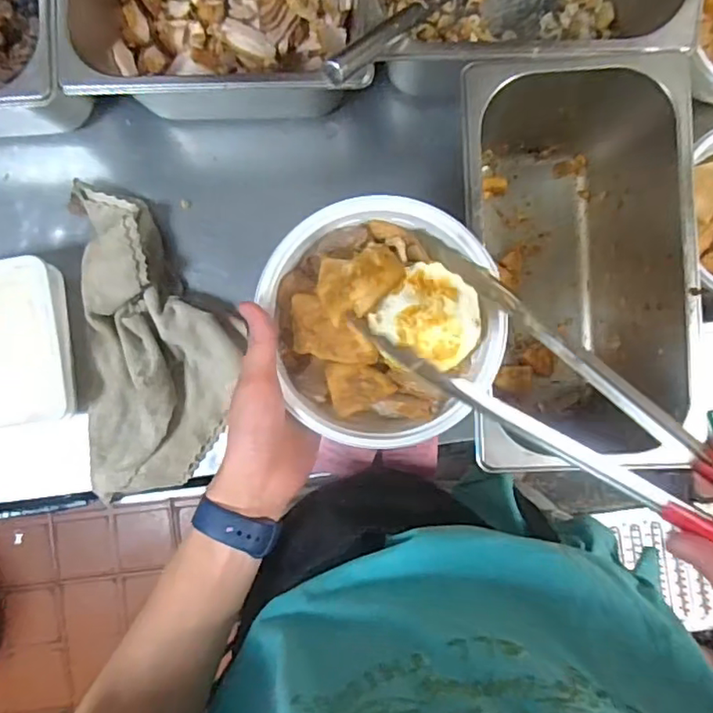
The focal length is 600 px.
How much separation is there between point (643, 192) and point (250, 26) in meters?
0.40

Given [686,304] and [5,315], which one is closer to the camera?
[686,304]

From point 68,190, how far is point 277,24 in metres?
0.28

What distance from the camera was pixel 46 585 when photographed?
1410 mm

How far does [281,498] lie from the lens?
413 millimetres

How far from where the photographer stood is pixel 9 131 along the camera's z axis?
622 mm

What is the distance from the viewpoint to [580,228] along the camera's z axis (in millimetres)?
613

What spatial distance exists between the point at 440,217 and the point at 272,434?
0.19m

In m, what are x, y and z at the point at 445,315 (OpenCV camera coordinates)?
(0.059, -0.028, 0.409)

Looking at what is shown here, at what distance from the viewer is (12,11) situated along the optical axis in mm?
628

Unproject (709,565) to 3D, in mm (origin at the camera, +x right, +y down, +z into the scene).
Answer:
(149, 89, 263)

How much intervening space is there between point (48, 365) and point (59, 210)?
0.17 meters

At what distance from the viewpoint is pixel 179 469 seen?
2.042ft

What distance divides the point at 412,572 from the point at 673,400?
0.855 feet

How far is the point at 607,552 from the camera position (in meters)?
0.45

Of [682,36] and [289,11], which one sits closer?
[682,36]

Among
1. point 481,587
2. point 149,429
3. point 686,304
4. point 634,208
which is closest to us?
point 481,587

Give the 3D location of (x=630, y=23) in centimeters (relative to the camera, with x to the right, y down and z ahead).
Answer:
(24.8, -30.4, 55.7)

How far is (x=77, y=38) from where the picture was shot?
0.51 m

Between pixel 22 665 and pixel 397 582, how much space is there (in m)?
1.42

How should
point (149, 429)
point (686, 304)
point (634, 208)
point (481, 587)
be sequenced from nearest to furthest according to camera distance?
point (481, 587) → point (686, 304) → point (634, 208) → point (149, 429)

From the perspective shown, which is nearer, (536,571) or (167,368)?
(536,571)

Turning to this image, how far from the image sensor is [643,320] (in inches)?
20.37
